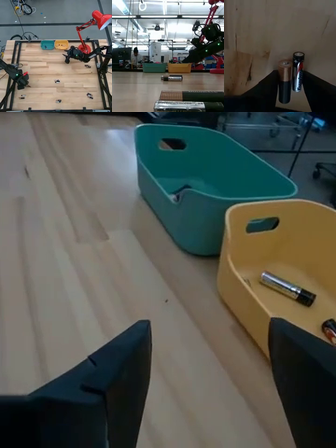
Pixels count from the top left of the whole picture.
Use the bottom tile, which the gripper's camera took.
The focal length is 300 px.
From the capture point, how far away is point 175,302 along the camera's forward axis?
211 mm

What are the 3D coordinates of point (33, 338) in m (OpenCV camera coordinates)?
(-0.076, 0.033, 0.172)

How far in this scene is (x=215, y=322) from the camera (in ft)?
0.668

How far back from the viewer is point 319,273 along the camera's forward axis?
0.764ft

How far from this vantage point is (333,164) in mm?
2873

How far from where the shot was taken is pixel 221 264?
19.5 centimetres

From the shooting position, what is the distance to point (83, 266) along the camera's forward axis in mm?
223

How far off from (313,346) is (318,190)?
9.601 feet

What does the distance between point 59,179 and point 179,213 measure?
0.510ft

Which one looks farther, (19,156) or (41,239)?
(19,156)

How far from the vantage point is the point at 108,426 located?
65 mm

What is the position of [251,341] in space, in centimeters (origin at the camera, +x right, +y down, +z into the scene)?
(5.4, 4.0, 19.6)

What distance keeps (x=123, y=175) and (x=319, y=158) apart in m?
3.480

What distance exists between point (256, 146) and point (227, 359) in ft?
11.107

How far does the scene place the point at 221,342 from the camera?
0.192 m

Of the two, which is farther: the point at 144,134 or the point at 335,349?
the point at 144,134

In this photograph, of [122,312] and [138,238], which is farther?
[138,238]

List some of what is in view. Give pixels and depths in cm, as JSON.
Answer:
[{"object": "yellow bin", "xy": [234, 290], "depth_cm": 18.4}]
